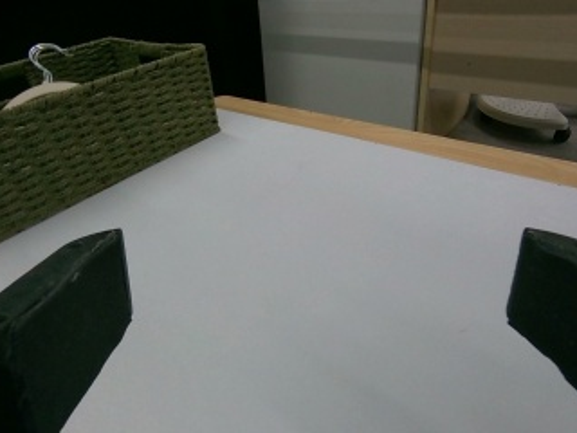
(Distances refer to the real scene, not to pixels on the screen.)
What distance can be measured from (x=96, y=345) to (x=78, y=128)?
41.2 centimetres

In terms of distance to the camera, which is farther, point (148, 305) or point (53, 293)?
point (148, 305)

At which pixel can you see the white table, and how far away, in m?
(334, 262), 0.326 m

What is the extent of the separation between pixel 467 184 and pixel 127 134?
388mm

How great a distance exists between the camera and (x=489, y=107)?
1.795m

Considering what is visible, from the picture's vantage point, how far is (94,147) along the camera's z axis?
0.442 meters

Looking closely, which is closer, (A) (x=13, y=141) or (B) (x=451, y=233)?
(B) (x=451, y=233)

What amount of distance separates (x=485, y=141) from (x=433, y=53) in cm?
54.7

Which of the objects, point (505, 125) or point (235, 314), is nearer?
point (235, 314)

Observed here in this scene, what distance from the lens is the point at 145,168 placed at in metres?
0.501

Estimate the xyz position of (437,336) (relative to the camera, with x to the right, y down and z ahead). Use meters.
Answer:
(0.097, 0.079, 0.258)

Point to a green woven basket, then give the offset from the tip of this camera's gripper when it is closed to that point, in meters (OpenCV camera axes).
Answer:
(54, 143), offset (-0.255, -0.084, 0.297)

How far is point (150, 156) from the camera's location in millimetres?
501

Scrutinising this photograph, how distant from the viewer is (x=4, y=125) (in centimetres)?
37.0

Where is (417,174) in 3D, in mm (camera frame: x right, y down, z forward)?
(139, -46, 425)

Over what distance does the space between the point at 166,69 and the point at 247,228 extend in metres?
0.247

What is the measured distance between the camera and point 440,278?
0.299 metres

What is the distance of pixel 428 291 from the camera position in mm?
291

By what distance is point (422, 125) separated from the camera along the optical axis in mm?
1554
